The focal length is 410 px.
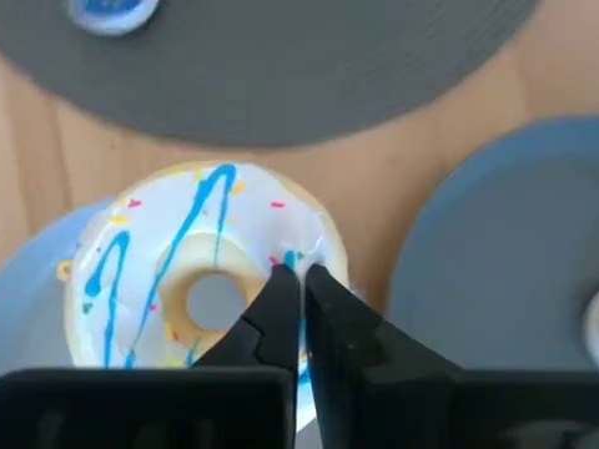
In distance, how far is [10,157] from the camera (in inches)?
7.48

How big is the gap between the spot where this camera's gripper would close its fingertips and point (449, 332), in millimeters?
116

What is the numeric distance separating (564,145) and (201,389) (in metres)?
0.22

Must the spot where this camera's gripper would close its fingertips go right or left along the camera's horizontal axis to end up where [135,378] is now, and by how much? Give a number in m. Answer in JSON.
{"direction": "left", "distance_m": 0.016}

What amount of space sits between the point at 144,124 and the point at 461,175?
0.15 meters

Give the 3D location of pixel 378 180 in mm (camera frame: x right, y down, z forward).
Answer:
(38, -22, 202)

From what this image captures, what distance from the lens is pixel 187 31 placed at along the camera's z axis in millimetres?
199

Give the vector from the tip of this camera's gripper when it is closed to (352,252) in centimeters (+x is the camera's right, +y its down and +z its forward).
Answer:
(2.4, -0.5, 9.0)

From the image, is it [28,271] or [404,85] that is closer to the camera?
[28,271]

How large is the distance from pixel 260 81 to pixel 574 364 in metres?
0.20

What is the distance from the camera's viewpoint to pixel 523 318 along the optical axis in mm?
200

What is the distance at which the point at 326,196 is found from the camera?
0.657 feet

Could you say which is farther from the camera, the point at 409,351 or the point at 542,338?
the point at 542,338

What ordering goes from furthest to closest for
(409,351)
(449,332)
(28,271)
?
1. (449,332)
2. (28,271)
3. (409,351)

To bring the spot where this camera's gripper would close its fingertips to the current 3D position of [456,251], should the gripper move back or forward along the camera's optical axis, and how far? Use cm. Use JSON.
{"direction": "forward", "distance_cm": 8.9}

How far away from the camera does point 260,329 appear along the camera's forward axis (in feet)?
0.23

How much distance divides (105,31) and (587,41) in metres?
0.24

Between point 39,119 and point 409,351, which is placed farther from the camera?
point 39,119

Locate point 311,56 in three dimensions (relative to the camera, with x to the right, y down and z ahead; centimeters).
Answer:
(0.5, -8.4, 20.3)

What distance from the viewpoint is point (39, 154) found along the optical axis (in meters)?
0.19

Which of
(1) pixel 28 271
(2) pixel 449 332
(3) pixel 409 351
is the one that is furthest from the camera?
(2) pixel 449 332

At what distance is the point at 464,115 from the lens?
0.21 m

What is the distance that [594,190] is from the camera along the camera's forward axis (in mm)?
205

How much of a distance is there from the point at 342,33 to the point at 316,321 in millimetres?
169

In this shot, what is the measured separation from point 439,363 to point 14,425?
53mm

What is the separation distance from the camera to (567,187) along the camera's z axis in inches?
8.02

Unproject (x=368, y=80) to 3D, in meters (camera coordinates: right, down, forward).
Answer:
(0.034, -0.071, 0.204)
